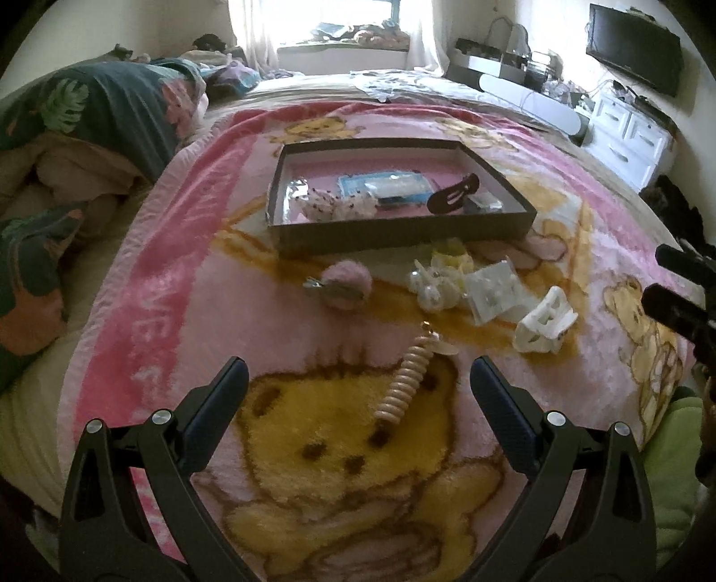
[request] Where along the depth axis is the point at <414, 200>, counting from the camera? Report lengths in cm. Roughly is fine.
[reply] About 33 centimeters
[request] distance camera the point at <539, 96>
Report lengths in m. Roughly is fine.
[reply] About 1.27 meters
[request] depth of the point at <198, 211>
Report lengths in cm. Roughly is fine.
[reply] About 33 centimeters
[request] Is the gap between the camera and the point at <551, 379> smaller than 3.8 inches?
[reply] No
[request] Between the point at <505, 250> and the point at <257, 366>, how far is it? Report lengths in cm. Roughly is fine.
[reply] About 28 centimeters
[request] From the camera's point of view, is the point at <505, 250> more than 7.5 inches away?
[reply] Yes
